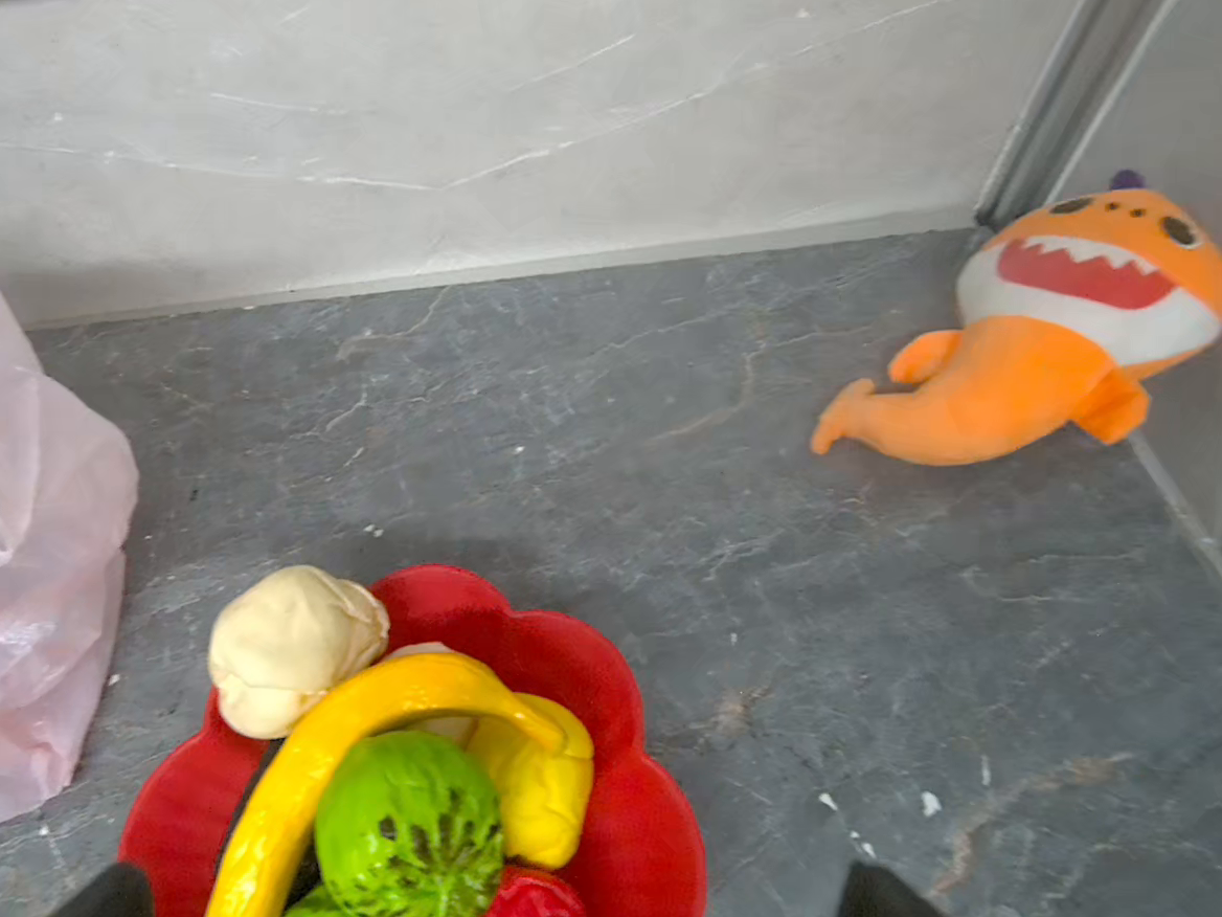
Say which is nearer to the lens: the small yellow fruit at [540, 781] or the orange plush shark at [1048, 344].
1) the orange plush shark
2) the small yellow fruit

2) the small yellow fruit

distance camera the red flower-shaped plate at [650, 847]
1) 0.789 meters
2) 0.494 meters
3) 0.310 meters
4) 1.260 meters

3) 0.310 meters

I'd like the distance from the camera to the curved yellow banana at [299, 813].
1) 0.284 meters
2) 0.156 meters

1) 0.284 meters

